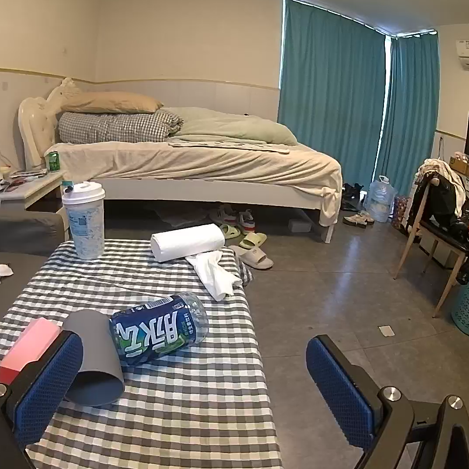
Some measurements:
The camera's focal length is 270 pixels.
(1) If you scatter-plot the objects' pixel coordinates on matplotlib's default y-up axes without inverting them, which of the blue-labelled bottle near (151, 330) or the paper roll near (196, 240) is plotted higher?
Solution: the blue-labelled bottle
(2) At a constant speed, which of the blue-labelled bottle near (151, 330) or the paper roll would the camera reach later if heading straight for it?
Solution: the paper roll
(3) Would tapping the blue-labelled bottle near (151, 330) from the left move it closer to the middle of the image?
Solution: yes
